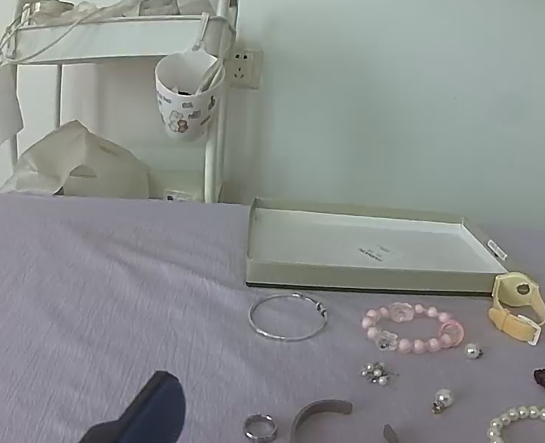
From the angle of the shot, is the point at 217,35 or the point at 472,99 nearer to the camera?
the point at 217,35

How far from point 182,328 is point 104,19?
0.491m

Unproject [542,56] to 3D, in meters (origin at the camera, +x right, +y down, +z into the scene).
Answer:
(0.613, -0.408, 0.886)

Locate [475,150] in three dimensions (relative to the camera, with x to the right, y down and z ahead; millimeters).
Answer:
(465, -172, 974)

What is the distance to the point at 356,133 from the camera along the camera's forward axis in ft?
3.178

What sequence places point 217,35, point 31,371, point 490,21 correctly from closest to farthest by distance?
1. point 31,371
2. point 217,35
3. point 490,21

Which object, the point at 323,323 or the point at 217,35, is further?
the point at 217,35

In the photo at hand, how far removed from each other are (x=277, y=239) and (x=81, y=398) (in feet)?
1.027

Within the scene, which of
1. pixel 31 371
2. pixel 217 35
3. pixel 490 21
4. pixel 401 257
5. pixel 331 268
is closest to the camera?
pixel 31 371

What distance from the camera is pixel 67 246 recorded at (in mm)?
488

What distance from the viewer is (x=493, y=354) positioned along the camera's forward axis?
34.7cm

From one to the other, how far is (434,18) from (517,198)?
0.494 metres

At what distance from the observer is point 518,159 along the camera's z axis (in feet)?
3.206

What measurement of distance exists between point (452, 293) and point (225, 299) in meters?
0.232

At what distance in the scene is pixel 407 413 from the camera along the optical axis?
28.3cm

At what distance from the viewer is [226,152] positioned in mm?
988

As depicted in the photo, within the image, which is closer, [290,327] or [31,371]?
[31,371]

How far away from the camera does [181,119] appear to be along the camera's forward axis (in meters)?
0.626

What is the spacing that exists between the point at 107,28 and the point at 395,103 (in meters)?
0.617

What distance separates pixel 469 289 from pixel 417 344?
0.426ft

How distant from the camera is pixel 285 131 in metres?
0.971

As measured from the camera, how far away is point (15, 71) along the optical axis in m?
0.637

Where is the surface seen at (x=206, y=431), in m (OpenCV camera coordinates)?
(-0.047, 0.129, 0.264)
